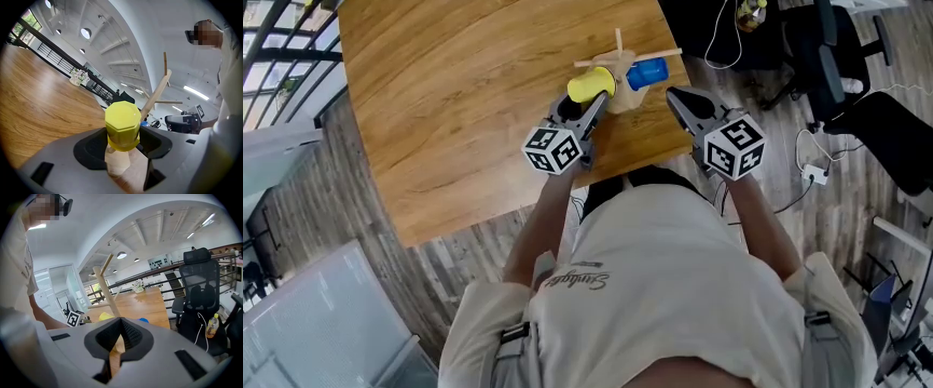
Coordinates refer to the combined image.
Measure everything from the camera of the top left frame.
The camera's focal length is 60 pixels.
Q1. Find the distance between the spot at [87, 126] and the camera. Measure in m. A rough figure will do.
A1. 0.19 m

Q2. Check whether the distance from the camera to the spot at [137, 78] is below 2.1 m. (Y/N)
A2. N

